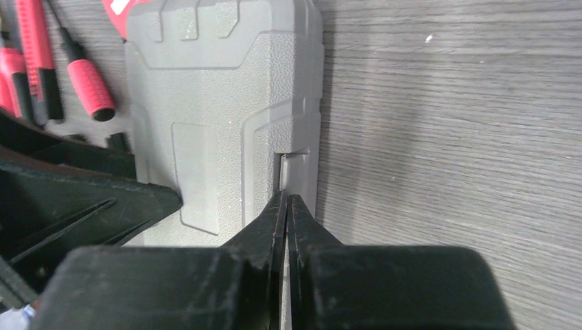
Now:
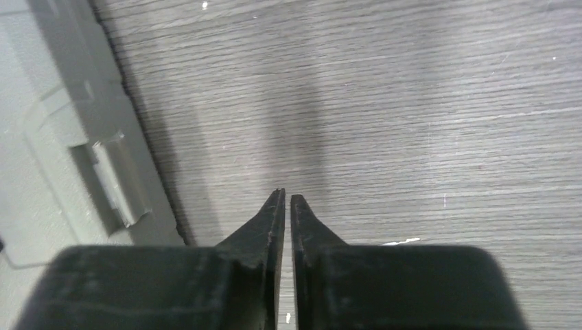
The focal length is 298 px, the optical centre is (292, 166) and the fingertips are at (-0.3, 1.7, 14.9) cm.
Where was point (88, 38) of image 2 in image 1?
[315, 58]
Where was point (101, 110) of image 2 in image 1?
[305, 125]
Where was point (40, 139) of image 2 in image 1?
[254, 138]
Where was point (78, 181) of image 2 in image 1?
[270, 183]
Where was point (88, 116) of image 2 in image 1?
[297, 129]
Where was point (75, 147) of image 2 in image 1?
[279, 154]
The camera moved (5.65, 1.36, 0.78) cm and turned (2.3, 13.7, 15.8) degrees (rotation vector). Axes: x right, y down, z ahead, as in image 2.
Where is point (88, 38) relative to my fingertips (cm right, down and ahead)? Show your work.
Match in image 1: (315, 58)
Lens distortion: small
Corrected for the turn = (315, 58) rotated by (-2.3, -13.7, -15.8) degrees = (215, 77)
Parallax in x = 215 - 88 = 127 px
Pixels from centre = 215 - 292 = -77 px
Depth = (focal length * move right - pixels from centre * move ahead) / parallax = (298 * 5.65 - (-77) * 0.78) / 127 = (1683.7 - (-60.06)) / 127 = 1743.76 / 127 = 13.7 cm
Right of the camera ~ -9.5 cm
Down from the camera ~ -6.0 cm
From the fingertips = (right, down, depth) - fingertips = (-9.5, -6.0, 13.7) - (-0.3, 1.7, 14.9) = (-9.2, -7.7, -1.2) cm
Would closing now pinch that exact spot? no
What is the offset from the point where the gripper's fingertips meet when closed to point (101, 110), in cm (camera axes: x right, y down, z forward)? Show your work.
Match in image 1: (305, 125)
Lens distortion: small
Corrected for the turn = (305, 125) rotated by (-2.3, -13.7, -15.8) degrees = (224, 144)
Parallax in x = 224 - 101 = 123 px
Pixels from centre = 224 - 292 = -68 px
Depth = (focal length * move right - pixels from centre * move ahead) / parallax = (298 * 5.65 - (-68) * 0.78) / 123 = (1683.7 - (-53.04)) / 123 = 1736.74 / 123 = 14.1 cm
Right of the camera = (x - centre x) * depth / focal length = (101 - 292) * 14.1 / 298 = -9.0 cm
Down from the camera = (y - centre y) * depth / focal length = (110 - 166) * 14.1 / 298 = -2.6 cm
From the fingertips = (right, down, depth) - fingertips = (-9.0, -2.6, 14.1) - (-0.3, 1.7, 14.9) = (-8.7, -4.3, -0.8) cm
Would closing now pinch that exact spot? no
